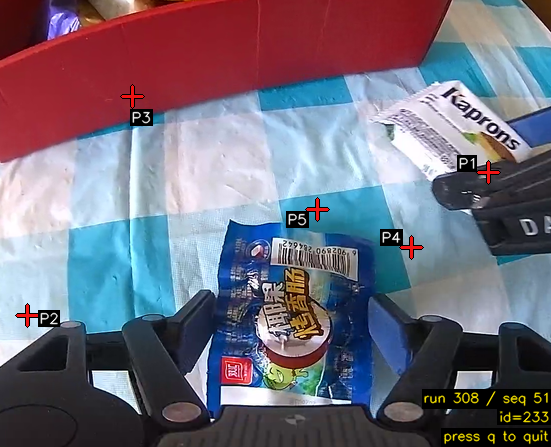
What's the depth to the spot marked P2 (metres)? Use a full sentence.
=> The picture puts the spot marked P2 at a depth of 0.156 metres.
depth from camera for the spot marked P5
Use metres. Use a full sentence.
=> Looking through the camera, the spot marked P5 is about 0.186 metres away.
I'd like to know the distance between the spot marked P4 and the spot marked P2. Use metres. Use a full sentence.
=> A string stretched from the spot marked P4 to the spot marked P2 would measure 0.197 metres.
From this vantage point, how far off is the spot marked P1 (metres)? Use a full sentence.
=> From where the picture was taken, the spot marked P1 is about 0.128 metres away.
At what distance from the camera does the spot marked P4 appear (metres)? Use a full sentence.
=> The spot marked P4 has a depth from the camera of 0.180 metres.
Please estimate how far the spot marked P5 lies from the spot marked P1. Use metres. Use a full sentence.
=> In the real scene, the spot marked P5 and the spot marked P1 are separated by 0.085 metres, point to point.
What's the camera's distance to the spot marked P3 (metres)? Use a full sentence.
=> The z-distance from the camera to the spot marked P3 is 0.183 metres.
